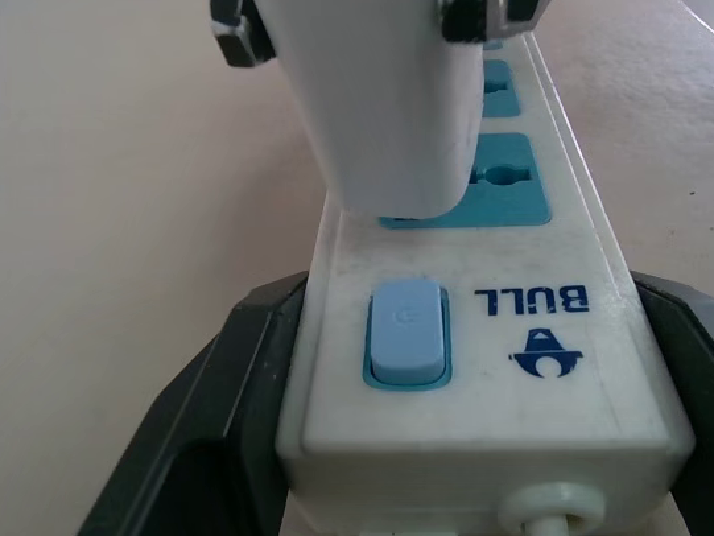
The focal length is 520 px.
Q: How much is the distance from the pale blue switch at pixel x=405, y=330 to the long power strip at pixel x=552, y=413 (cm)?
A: It comes to 2.3 cm.
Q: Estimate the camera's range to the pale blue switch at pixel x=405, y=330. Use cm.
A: Looks like 7.7 cm.
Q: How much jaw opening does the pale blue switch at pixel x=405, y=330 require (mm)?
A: Just about 11 mm.
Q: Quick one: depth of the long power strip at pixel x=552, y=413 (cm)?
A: Maybe 7.0 cm.
